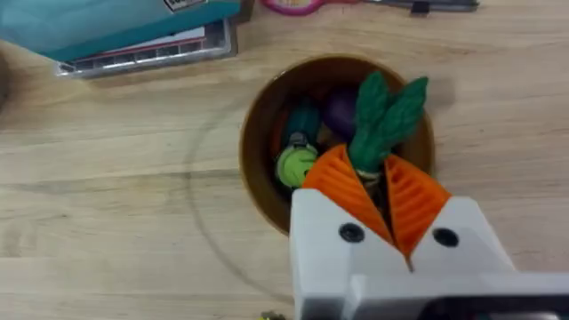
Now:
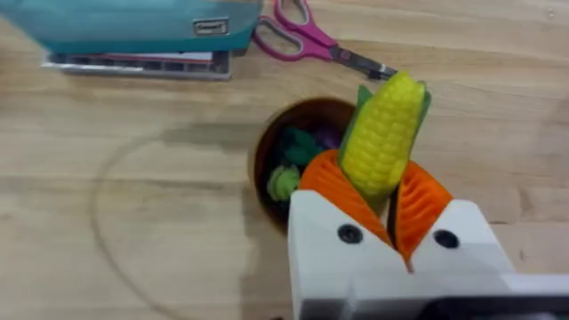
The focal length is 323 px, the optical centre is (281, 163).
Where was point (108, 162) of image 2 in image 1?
[132, 159]
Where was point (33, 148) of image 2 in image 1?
[70, 155]
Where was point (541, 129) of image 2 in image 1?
out of view
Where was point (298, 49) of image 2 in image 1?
out of view
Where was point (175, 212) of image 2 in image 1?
[197, 204]
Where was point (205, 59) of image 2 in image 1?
[200, 35]
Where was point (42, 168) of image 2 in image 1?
[79, 172]
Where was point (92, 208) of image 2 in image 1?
[123, 206]
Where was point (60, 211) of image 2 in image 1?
[99, 210]
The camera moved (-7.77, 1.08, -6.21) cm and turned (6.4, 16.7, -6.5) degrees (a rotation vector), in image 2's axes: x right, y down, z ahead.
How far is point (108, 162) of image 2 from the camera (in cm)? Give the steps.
Same point in image 1: (132, 159)
Lens distortion: small
Corrected for the turn = (132, 159) rotated by (-6.4, -16.7, 6.5) degrees = (-5, 172)
Parallax in x = -5 − 108 = -113 px
Pixels from centre = -5 − 281 = -286 px
Depth = (focal length × move right − pixels from centre × move ahead) / parallax = (323 × (-7.77) − (-286) × (-6.21)) / (-113) = (-2509.71 − 1776.06) / (-113) = -4285.77 / (-113) = 37.9 cm
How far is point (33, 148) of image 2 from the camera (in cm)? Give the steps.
Same point in image 1: (70, 155)
Lens distortion: small
Corrected for the turn = (70, 155) rotated by (-6.4, -16.7, 6.5) degrees = (-100, 157)
Parallax in x = -100 − 33 = -133 px
Pixels from centre = -100 − 281 = -381 px
Depth = (focal length × move right − pixels from centre × move ahead) / parallax = (323 × (-7.77) − (-381) × (-6.21)) / (-133) = (-2509.71 − 2366.01) / (-133) = -4875.72 / (-133) = 36.7 cm
